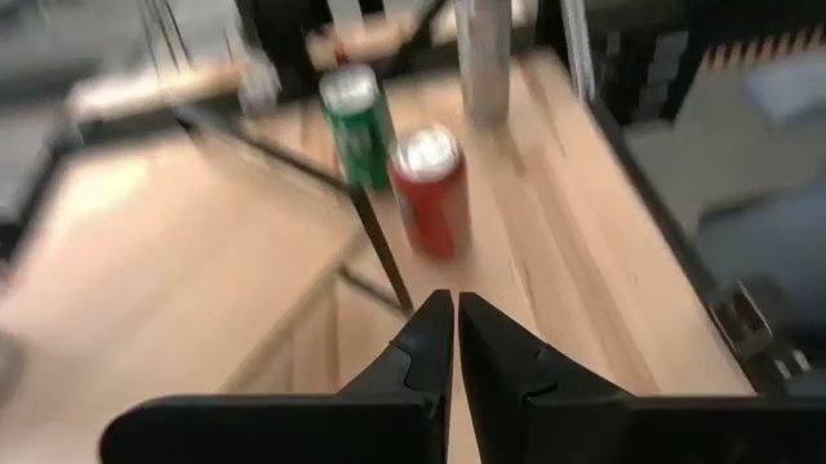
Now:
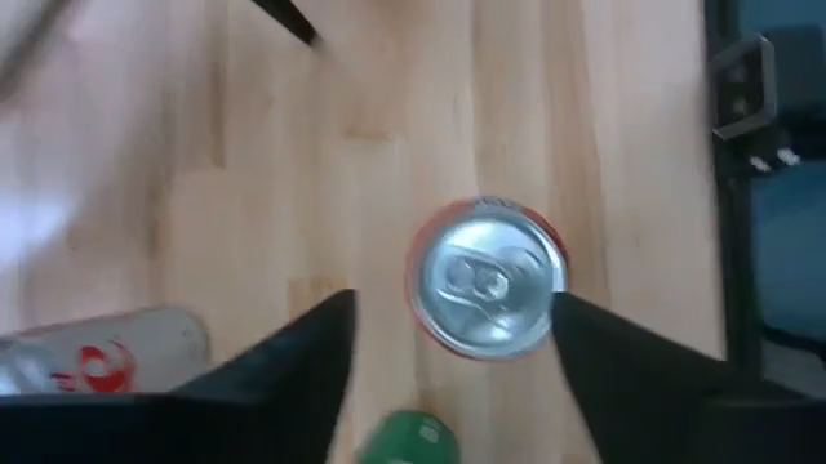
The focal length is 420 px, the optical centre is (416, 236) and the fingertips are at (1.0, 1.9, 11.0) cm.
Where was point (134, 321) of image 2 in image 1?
out of view
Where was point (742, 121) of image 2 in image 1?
[751, 338]
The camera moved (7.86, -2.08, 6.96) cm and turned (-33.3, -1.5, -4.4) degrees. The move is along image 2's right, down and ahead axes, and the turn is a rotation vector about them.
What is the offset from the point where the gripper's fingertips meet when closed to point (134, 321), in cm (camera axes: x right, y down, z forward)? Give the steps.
Same point in image 1: out of view, so can't triangulate
Depth by eye ≈ 25.3 cm
Right of the camera ≈ -17.2 cm
Down from the camera ≈ 5.2 cm
From the fingertips = (right, down, depth) - fingertips = (-17.2, 5.2, 25.3) - (1.0, 1.9, 11.0) = (-18.2, 3.3, 14.3) cm
Between the fingers? no
